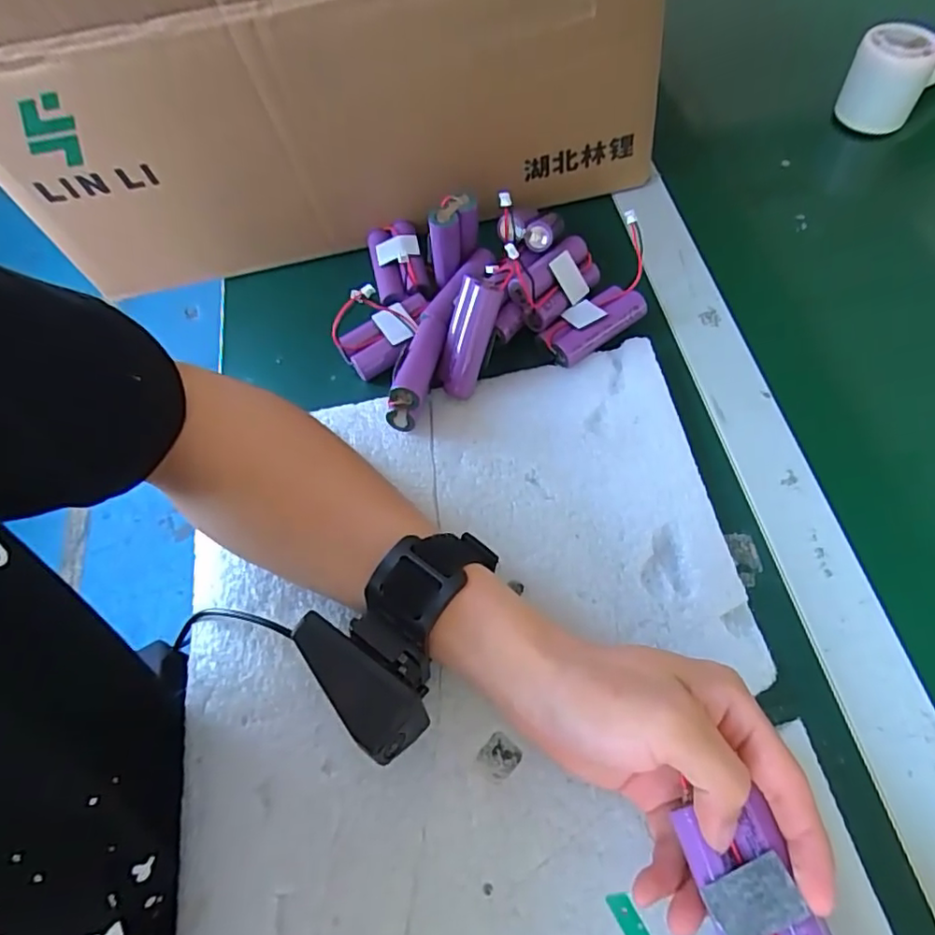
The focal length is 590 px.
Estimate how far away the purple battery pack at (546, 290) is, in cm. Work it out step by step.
Endpoints: (512, 301), (589, 251)
True size ≈ 6.0 cm
Size in the image = √((589 − 512)² + (301 − 251)²) = 92 px
Depth = focal length × true size ÷ size in the image = 590 × 6.0 ÷ 92 = 38.5 cm
